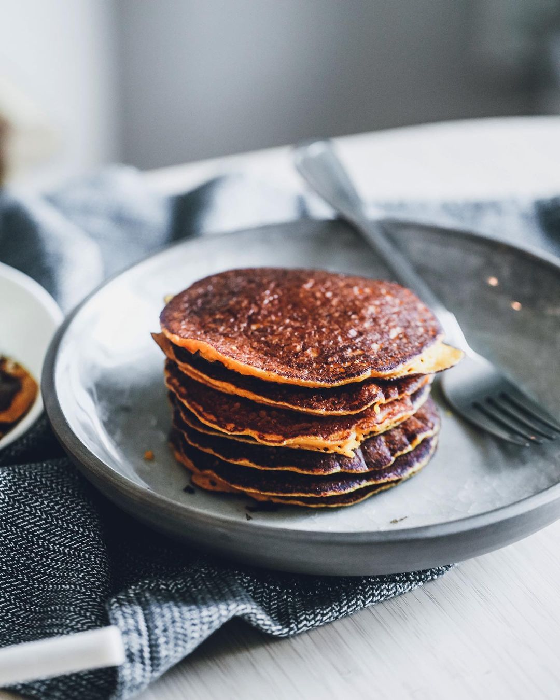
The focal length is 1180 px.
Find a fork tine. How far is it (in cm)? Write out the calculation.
Pixel: (520, 418)
Opposite edges: (487, 398), (555, 439)
Size in pixels = √((555 − 487)² + (439 − 398)²) = 79 px
Real size ≈ 2.9 cm
Distance = focal length × real size ÷ size in pixels = 1180 × 2.9 ÷ 79 = 43.3 cm
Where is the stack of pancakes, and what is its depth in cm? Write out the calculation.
Pixel: (302, 383)
Opposite edges: (166, 369), (430, 398)
Size in pixels = √((430 − 166)² + (398 − 369)²) = 266 px
Real size ≈ 8.8 cm
Distance = focal length × real size ÷ size in pixels = 1180 × 8.8 ÷ 266 = 39.0 cm
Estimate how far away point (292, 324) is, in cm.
40.3
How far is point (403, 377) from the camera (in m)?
0.391
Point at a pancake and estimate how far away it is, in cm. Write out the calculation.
Pixel: (306, 326)
Opposite edges: (162, 313), (460, 351)
Size in pixels = √((460 − 162)² + (351 − 313)²) = 300 px
Real size ≈ 10.3 cm
Distance = focal length × real size ÷ size in pixels = 1180 × 10.3 ÷ 300 = 40.5 cm
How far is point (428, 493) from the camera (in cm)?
39.6
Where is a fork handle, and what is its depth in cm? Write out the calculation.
Pixel: (367, 228)
Opposite edges: (300, 144), (470, 350)
Size in pixels = √((470 − 300)² + (350 − 144)²) = 267 px
Real size ≈ 11.8 cm
Distance = focal length × real size ÷ size in pixels = 1180 × 11.8 ÷ 267 = 52.1 cm
